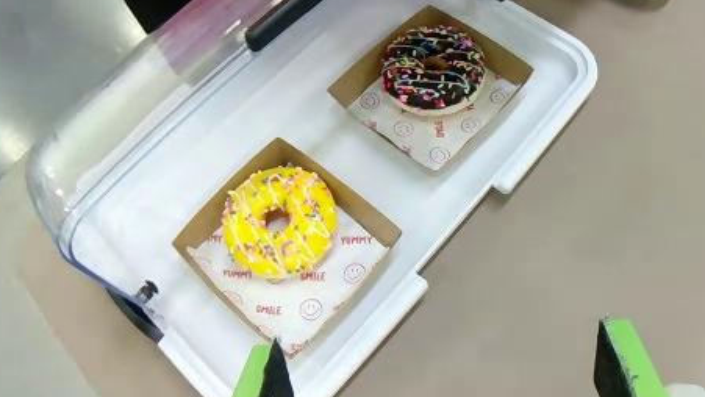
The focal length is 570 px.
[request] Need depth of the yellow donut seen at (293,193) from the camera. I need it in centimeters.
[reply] 44.4 centimeters
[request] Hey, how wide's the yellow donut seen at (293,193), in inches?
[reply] 3.6 inches
